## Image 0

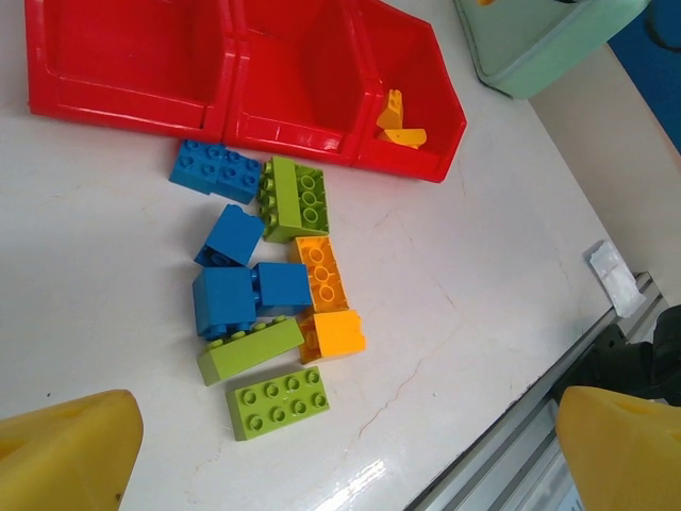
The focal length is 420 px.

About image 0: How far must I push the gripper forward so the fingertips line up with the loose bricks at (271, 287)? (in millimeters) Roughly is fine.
around 183 mm
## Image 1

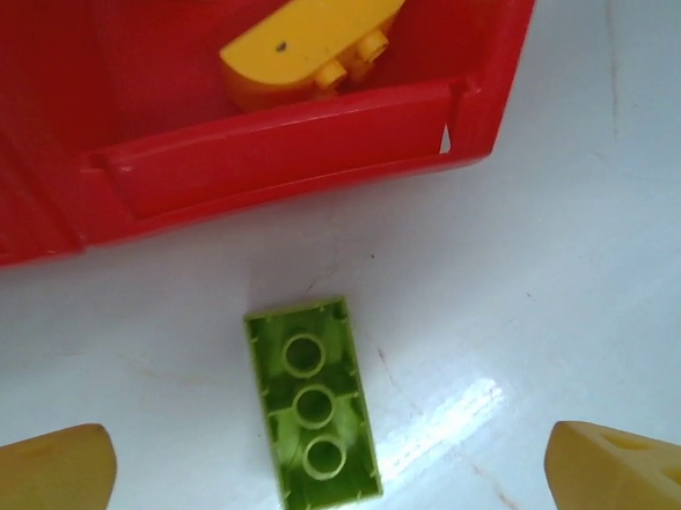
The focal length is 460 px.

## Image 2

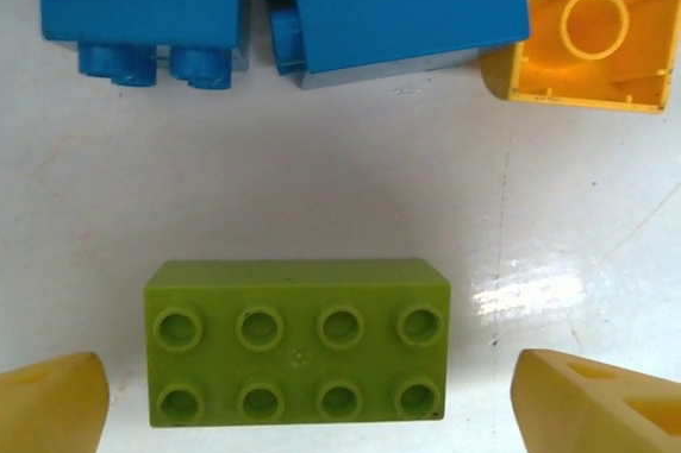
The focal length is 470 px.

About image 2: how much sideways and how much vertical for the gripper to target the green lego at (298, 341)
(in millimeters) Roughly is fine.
left 2 mm, up 5 mm
